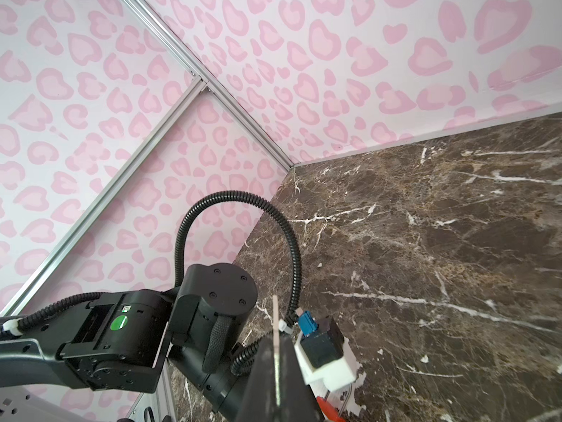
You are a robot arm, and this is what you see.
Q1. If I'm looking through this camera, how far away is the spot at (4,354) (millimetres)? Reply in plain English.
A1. From the lens, the spot at (4,354) is about 202 millimetres away.

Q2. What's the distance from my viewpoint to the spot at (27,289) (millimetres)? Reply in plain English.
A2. From the lens, the spot at (27,289) is about 555 millimetres away.

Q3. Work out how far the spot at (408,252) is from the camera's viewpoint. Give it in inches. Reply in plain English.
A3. Relative to the camera, the spot at (408,252) sits at a depth of 14.5 inches.

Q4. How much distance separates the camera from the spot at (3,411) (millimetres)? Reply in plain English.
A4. The depth of the spot at (3,411) is 289 millimetres.

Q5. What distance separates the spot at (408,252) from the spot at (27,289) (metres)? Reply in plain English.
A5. The distance from the spot at (408,252) to the spot at (27,289) is 0.823 metres.

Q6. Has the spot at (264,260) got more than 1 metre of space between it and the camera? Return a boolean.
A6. false

